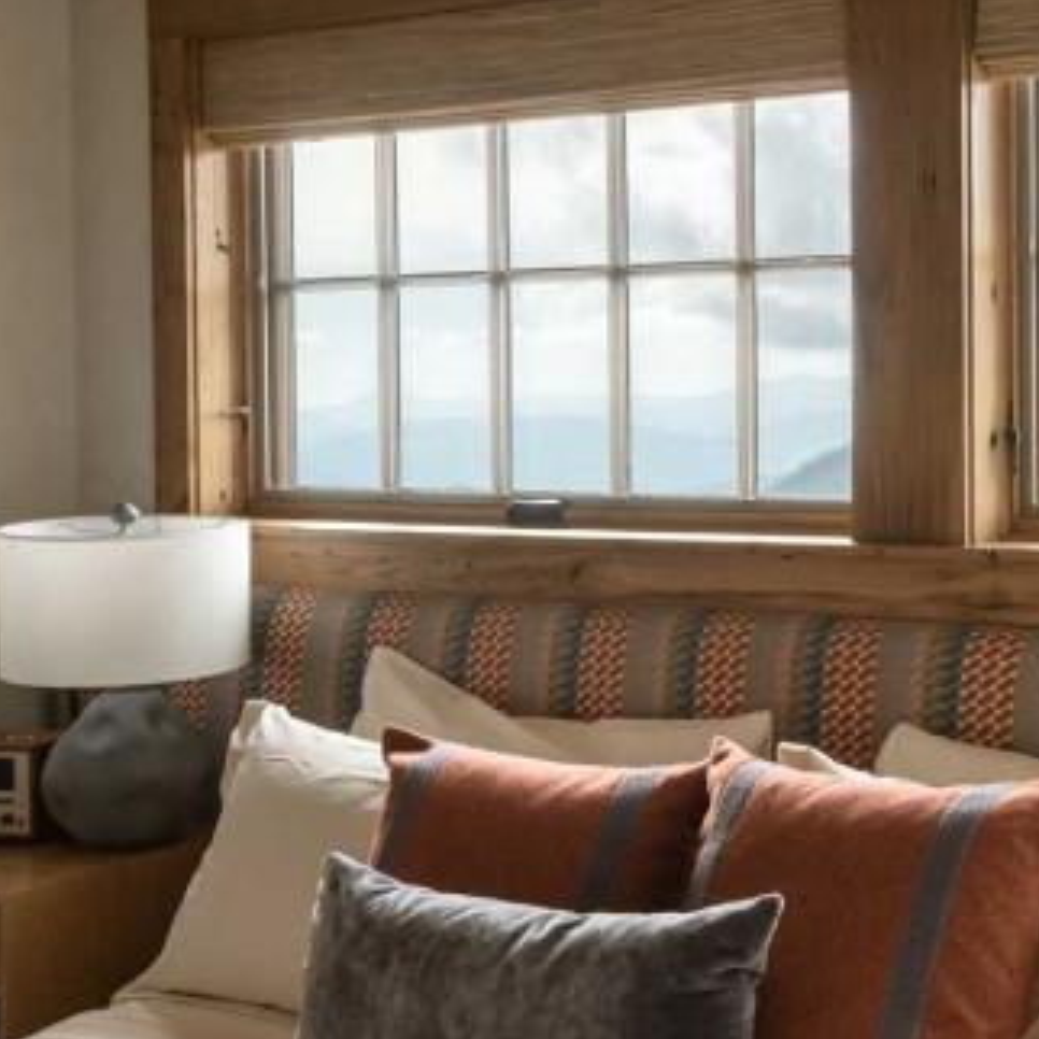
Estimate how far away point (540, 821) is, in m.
2.324
